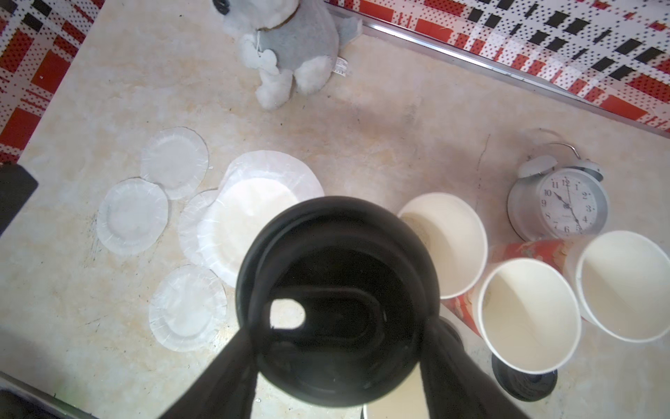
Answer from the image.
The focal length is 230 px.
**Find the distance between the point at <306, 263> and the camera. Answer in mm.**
Approx. 92 millimeters

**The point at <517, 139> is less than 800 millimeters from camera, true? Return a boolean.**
True

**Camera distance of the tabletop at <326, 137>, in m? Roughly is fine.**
Approx. 0.41 meters

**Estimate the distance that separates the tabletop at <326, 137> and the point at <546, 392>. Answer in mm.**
Approx. 484 millimeters

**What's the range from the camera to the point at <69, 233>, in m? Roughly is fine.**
Approx. 0.39 meters

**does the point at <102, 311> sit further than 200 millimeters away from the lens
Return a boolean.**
True

